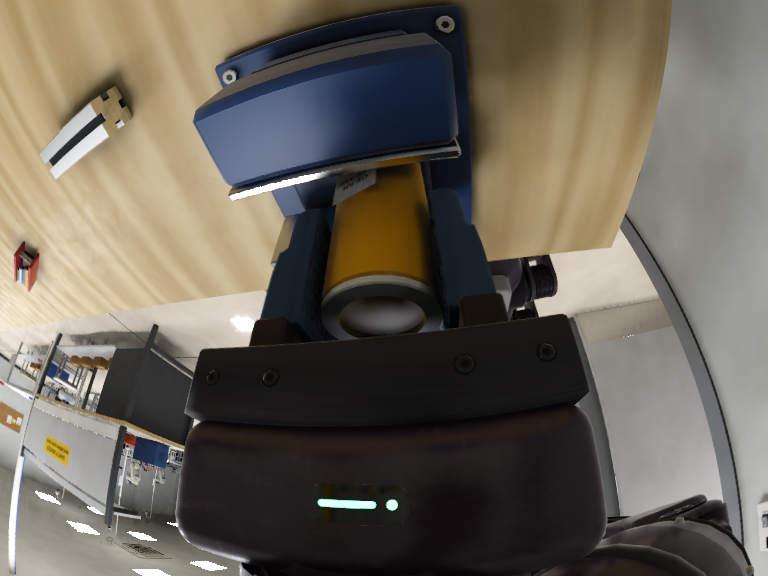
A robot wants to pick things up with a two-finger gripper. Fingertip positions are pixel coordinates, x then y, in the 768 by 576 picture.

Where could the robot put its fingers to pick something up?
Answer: [[72, 104], [103, 155]]

